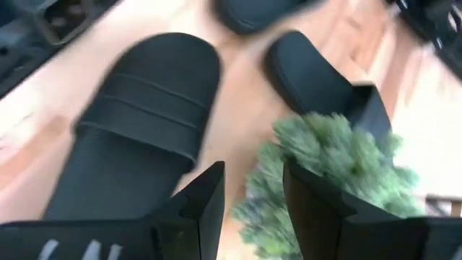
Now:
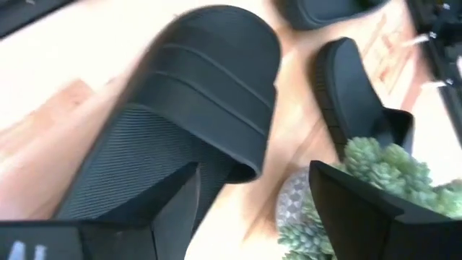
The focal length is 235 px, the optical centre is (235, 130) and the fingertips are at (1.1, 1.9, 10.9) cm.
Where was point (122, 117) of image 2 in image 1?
[83, 136]
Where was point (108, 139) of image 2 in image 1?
[76, 155]
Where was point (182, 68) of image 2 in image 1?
[122, 91]
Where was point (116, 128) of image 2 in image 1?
[81, 145]
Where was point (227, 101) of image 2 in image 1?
[162, 108]
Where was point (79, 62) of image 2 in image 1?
[56, 103]
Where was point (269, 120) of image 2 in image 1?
[206, 117]
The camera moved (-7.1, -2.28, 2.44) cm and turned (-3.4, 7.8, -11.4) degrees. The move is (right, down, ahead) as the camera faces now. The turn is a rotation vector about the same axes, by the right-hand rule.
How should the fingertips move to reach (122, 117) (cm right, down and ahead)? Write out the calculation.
Same point in image 1: (83, 136)
Lens distortion: small
Corrected for the turn = (83, 136) rotated by (3.4, -7.8, 11.4) degrees = (36, 85)
Shift in x = 36 - 122 = -86 px
Pixels from centre = 36 - 235 = -199 px
Depth = (focal length · move right - pixels from centre · move ahead) / shift = (235 · (-7.1) - (-199) · 2.44) / (-86) = (-1668.5 - (-485.56)) / (-86) = -1182.94 / (-86) = 13.8 cm
Right of the camera = (x - centre x) · depth / focal length = (122 - 235) · 13.8 / 235 = -6.6 cm
Down from the camera = (y - centre y) · depth / focal length = (117 - 130) · 13.8 / 235 = -0.8 cm
Offset = (right, down, depth) - fingertips = (-6.6, -0.8, 13.8) - (1.1, 1.9, 10.9) = (-7.7, -2.7, 2.9) cm
Is that point where the fingertips would close? no
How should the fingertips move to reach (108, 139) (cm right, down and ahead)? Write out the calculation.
Same point in image 1: (76, 155)
Lens distortion: small
Corrected for the turn = (76, 155) rotated by (3.4, -7.8, 11.4) degrees = (24, 104)
Shift in x = 24 - 108 = -84 px
Pixels from centre = 24 - 235 = -211 px
Depth = (focal length · move right - pixels from centre · move ahead) / shift = (235 · (-7.1) - (-211) · 2.44) / (-84) = (-1668.5 - (-514.84)) / (-84) = -1153.66 / (-84) = 13.7 cm
Right of the camera = (x - centre x) · depth / focal length = (108 - 235) · 13.7 / 235 = -7.4 cm
Down from the camera = (y - centre y) · depth / focal length = (139 - 130) · 13.7 / 235 = 0.5 cm
Offset = (right, down, depth) - fingertips = (-7.4, 0.5, 13.7) - (1.1, 1.9, 10.9) = (-8.5, -1.4, 2.8) cm
Is that point where the fingertips would close? no
